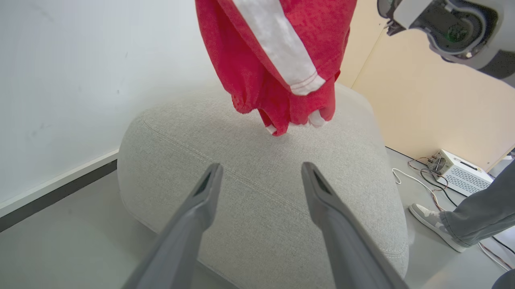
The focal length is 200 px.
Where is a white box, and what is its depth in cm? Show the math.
Pixel: (458, 176)
Edges: (451, 188), (466, 160)
Size in the image = √((466 − 451)² + (188 − 160)²) = 32 px
Physical size ≈ 22.6 cm
Distance = focal length × physical size ÷ size in the image = 200 × 22.6 ÷ 32 = 141.2 cm
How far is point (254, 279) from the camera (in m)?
0.333
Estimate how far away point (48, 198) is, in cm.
47.0
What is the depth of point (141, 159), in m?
0.338
